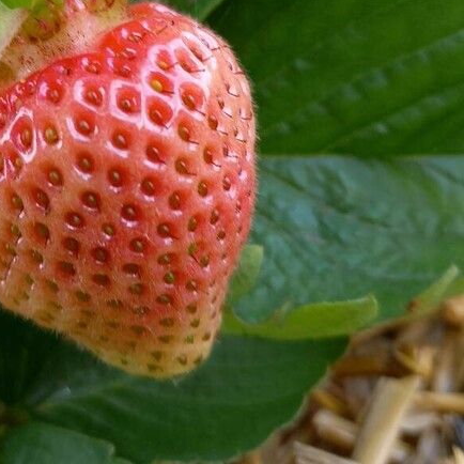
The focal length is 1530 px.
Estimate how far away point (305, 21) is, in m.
0.189
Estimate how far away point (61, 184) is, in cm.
14.6
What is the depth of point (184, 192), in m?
0.148
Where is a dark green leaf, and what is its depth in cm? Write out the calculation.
Location: (186, 401)
Edges: (36, 412), (342, 350)
Apparent size = sqrt((342 - 36)^2 + (412 - 350)^2) = 312 px
Actual size ≈ 3.6 cm
Distance from the camera = focal length * actual size / apparent size = 1530 * 3.6 / 312 = 17.7 cm
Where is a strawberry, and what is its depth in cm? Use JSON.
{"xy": [94, 149], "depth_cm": 14.5}
